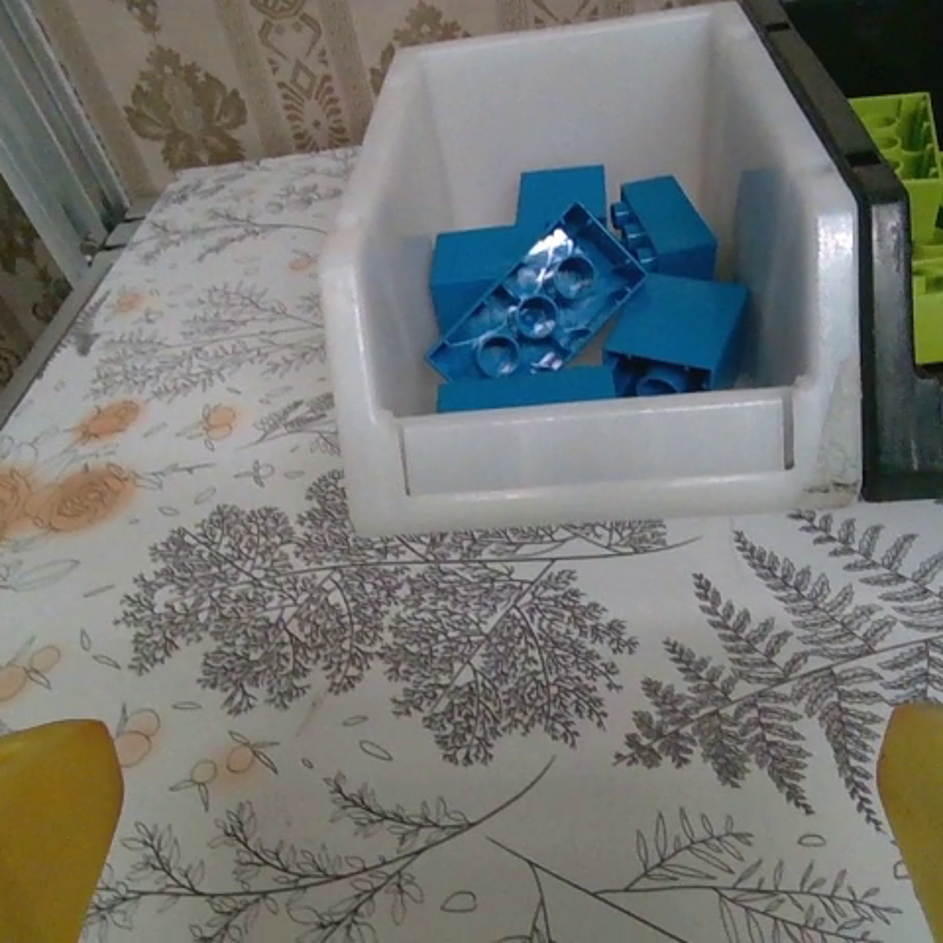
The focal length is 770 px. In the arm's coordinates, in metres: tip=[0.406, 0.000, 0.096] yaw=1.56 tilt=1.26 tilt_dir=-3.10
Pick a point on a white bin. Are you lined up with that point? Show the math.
White bin: at (678, 93)
Going straight down, the gripper lands at: (554, 938)
Error right in the image ≈ 0.066 m
Error up in the image ≈ 0.242 m
Image right, in the arm's axes = (cos(yaw), sin(yaw)) = (cos(1.56), sin(1.56)) = (0.011, 1.000)
Image up, in the arm's axes = (-sin(yaw), cos(yaw)) = (-1.000, 0.011)
Move = error right × image right + error up × image up = 0.066 × (0.011, 1.000) + 0.242 × (-1.000, 0.011) = (-0.241, 0.069) m
Goal = tip + move = (0.406, 0.000) + (-0.241, 0.069) = (0.165, 0.069) m
Length of the move = √((-0.241)² + 0.069²) = 0.251 m
Lined up (within 0.02 m)? 0.251 ≥ 0.02, so no
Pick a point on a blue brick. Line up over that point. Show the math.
Blue brick: at (578, 384)
Going straight down, the gripper lands at: (554, 938)
Error right in the image ≈ 0.018 m
Error up in the image ≈ 0.119 m
Image right, in the arm's axes = (cos(yaw), sin(yaw)) = (cos(1.56), sin(1.56)) = (0.011, 1.000)
Image up, in the arm's axes = (-sin(yaw), cos(yaw)) = (-1.000, 0.011)
Move = error right × image right + error up × image up = 0.018 × (0.011, 1.000) + 0.119 × (-1.000, 0.011) = (-0.119, 0.019) m
Goal = tip + move = (0.406, 0.000) + (-0.119, 0.019) = (0.287, 0.019) m
Length of the move = √((-0.119)² + 0.019²) = 0.121 m
Lined up already (within 0.02 m)? 0.121 ≥ 0.02, so no
